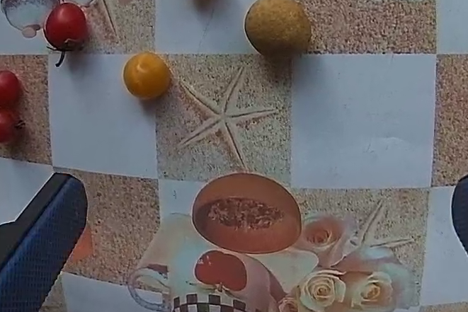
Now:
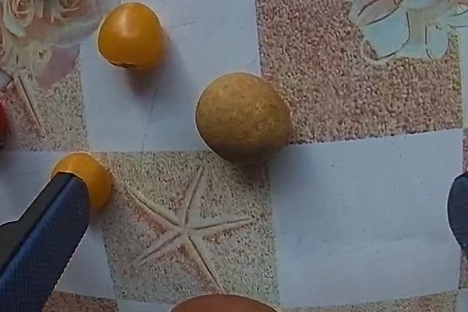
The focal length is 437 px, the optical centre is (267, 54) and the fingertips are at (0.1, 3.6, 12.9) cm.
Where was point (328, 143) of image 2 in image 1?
[337, 54]
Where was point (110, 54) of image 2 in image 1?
out of view
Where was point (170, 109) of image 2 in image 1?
[222, 22]
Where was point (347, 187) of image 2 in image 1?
[349, 90]
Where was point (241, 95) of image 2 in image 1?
[280, 6]
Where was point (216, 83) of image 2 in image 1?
out of view
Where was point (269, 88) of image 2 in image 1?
[299, 6]
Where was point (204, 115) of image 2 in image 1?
[252, 18]
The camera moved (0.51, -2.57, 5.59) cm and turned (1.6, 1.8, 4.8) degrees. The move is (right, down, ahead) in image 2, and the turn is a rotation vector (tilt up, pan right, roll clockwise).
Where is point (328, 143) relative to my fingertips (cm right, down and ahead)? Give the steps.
Match in image 1: (337, 54)
Lens distortion: small
With the camera's turn undone = (337, 54) rotated by (-1.6, -1.8, -4.8) degrees = (323, 61)
Shift in y = 61 − 143 = -82 px
Pixels from centre = 61 − 54 = 7 px
Depth = (focal length × move down − pixels from centre × move ahead) ÷ shift = (437 × (-2.57) − 7 × 5.59) ÷ (-82) = (-1123.09 − 39.13) ÷ (-82) = -1162.22 ÷ (-82) = 14.2 cm
Right of the camera = (x − centre x) × depth ÷ focal length = (328 − 267) × 14.2 ÷ 437 = 2.0 cm
Down from the camera = (y − centre y) × depth ÷ focal length = (143 − 54) × 14.2 ÷ 437 = 2.9 cm
From the fingertips = (right, down, depth) − fingertips = (2.0, 2.9, 14.2) − (0.1, 3.6, 12.9) = (1.9, -0.7, 1.3) cm
Between the fingers? maybe
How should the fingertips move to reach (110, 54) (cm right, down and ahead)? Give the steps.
Match in image 1: out of view, so can't triangulate
Depth ≈ 13.1 cm
Right of the camera ≈ -4.9 cm
Down from the camera ≈ 0.0 cm
From the fingertips = (right, down, depth) − fingertips = (-4.9, 0.0, 13.1) − (0.1, 3.6, 12.9) = (-5.0, -3.6, 0.2) cm
Between the fingers? no
